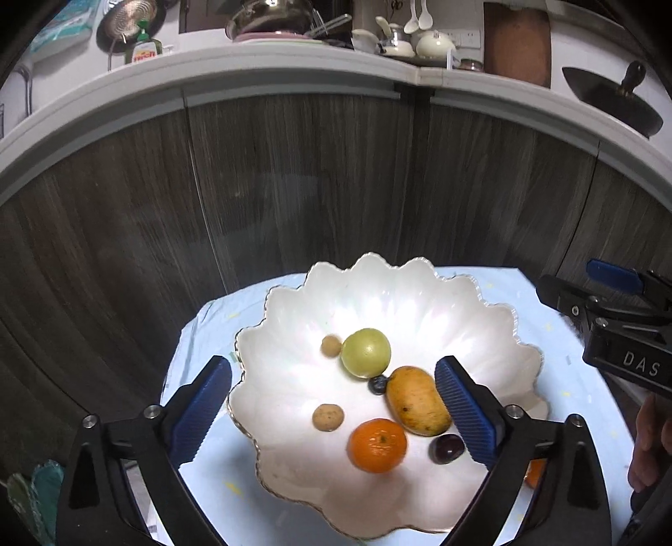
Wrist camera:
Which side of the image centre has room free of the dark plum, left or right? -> left
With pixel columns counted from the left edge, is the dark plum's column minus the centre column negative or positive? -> positive
